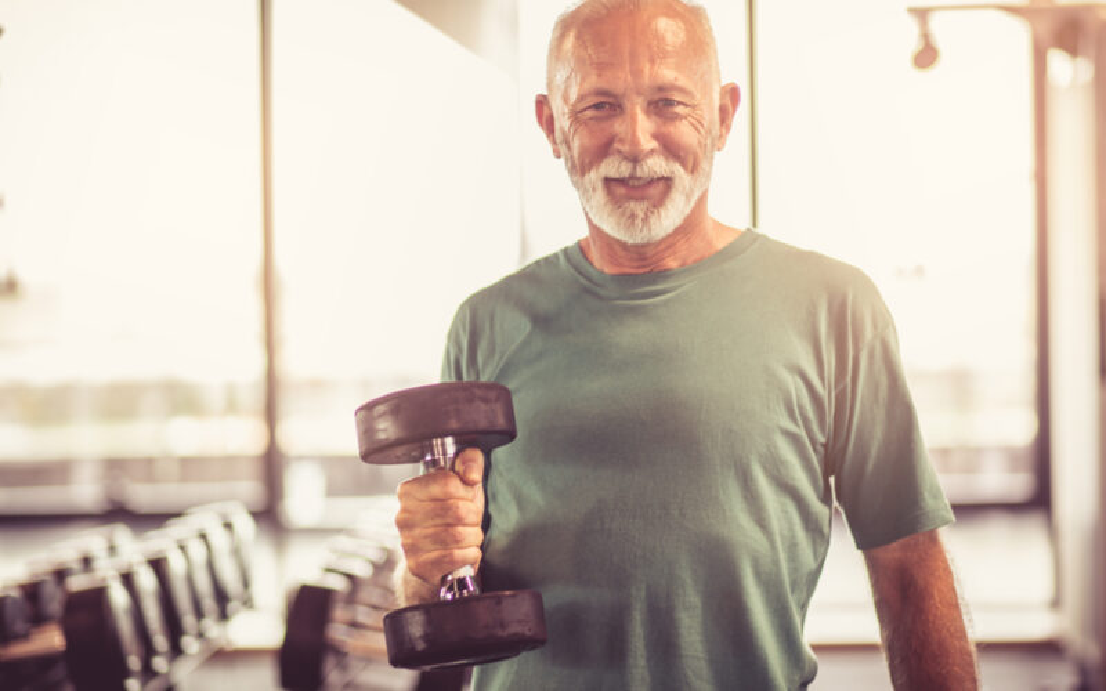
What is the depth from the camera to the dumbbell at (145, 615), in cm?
301.6
